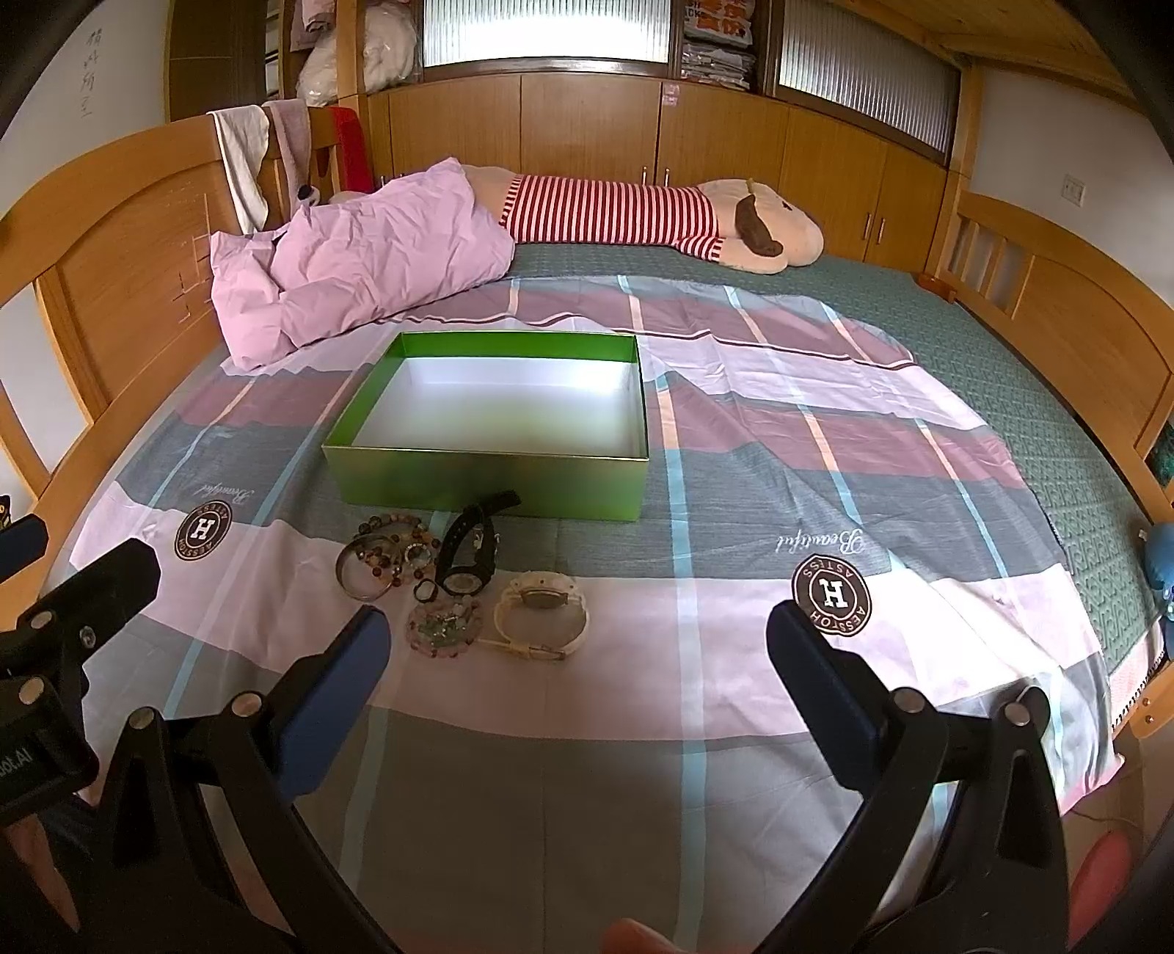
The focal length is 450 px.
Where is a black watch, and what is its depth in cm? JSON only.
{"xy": [458, 581], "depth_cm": 33.7}
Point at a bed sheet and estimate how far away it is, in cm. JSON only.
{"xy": [499, 803], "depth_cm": 22.0}
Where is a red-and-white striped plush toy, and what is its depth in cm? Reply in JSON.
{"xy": [735, 223], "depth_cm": 90.4}
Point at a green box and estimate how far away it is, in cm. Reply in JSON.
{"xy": [454, 419], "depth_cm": 47.7}
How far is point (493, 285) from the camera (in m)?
0.763
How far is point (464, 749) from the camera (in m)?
0.244
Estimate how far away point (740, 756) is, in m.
0.241
